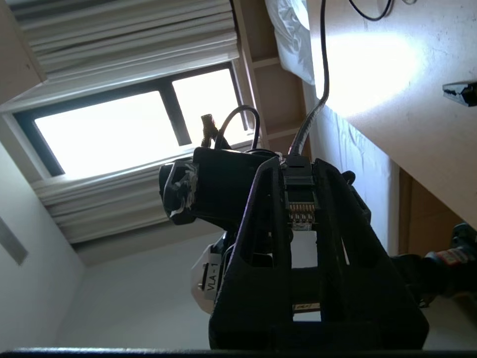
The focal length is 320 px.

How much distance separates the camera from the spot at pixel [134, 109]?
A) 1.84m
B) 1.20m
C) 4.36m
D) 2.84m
D
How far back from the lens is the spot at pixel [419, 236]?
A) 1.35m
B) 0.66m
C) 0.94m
A
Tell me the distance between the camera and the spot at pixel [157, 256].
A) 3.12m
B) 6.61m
A
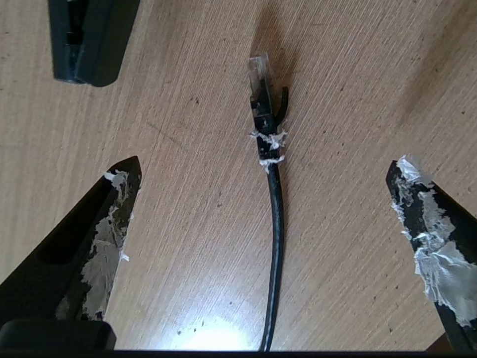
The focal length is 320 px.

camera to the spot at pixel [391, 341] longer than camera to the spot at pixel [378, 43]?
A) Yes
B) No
A
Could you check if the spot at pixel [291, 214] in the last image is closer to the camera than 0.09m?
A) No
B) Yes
A
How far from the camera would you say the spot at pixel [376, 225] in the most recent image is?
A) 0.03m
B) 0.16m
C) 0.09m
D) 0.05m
B
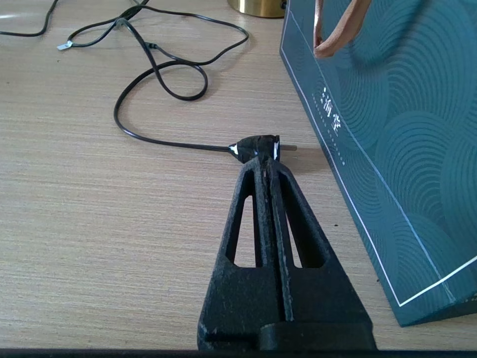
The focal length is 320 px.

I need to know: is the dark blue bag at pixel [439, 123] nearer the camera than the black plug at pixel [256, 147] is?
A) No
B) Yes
B
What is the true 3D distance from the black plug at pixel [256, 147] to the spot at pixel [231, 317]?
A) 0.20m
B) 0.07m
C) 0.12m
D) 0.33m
A
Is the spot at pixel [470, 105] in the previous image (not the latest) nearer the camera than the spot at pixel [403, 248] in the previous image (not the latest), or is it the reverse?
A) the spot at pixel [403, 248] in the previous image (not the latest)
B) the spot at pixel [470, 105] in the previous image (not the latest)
B
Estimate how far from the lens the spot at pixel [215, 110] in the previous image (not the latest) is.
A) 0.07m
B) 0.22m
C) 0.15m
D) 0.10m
C
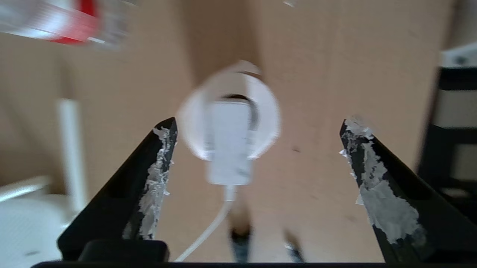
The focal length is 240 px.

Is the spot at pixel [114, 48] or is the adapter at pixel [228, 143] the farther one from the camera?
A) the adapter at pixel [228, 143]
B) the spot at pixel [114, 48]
B
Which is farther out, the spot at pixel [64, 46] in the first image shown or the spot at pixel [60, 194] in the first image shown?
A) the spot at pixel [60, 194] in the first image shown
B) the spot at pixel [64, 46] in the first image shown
A
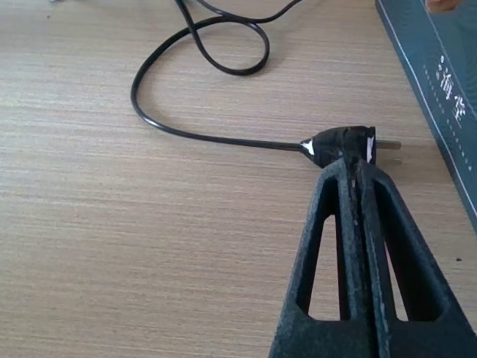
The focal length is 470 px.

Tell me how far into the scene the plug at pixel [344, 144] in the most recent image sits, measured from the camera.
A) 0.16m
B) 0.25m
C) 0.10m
B
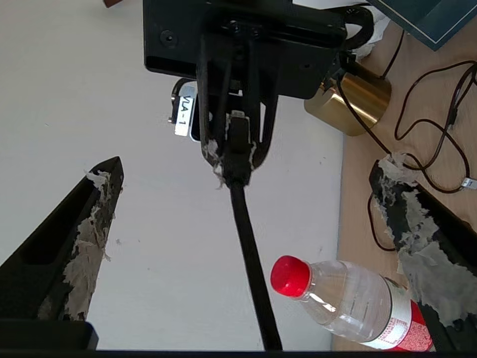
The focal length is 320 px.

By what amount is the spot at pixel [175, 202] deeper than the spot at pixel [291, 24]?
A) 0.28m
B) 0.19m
A
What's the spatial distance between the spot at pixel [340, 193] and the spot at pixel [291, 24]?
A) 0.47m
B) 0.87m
A
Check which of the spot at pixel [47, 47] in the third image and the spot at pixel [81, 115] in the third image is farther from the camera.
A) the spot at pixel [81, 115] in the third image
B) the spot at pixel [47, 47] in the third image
B
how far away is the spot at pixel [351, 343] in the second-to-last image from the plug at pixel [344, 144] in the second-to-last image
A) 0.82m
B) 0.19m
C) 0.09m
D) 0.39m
B
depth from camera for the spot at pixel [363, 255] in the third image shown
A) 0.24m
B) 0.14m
A
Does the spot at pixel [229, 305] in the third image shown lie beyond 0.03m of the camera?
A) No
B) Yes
B
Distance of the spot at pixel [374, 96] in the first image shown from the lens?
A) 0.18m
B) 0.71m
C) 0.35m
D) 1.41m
B
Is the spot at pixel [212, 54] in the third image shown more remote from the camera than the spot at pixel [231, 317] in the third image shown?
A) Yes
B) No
A
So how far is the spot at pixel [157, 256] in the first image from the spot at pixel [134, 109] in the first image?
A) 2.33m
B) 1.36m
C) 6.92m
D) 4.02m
B
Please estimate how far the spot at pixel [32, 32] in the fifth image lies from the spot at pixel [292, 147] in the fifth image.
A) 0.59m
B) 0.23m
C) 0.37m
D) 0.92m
B
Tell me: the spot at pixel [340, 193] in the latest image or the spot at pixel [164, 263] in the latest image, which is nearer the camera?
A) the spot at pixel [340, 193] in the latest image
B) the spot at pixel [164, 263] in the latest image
B
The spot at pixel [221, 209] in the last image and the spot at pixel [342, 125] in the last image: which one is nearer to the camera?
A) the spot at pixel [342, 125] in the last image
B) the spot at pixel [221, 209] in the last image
B
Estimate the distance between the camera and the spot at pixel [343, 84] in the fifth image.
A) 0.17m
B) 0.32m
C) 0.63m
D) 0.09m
B
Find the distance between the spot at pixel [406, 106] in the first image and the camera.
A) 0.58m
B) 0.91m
A
